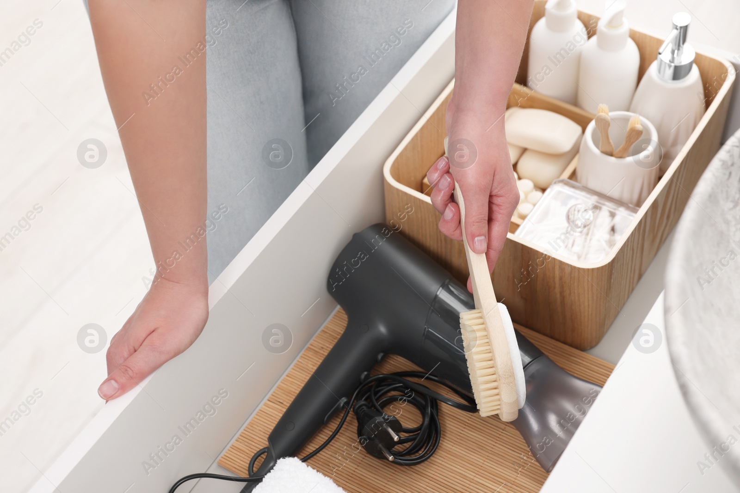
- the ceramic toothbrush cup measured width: 7.5cm
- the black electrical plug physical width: 3.4cm
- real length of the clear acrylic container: 9.3cm
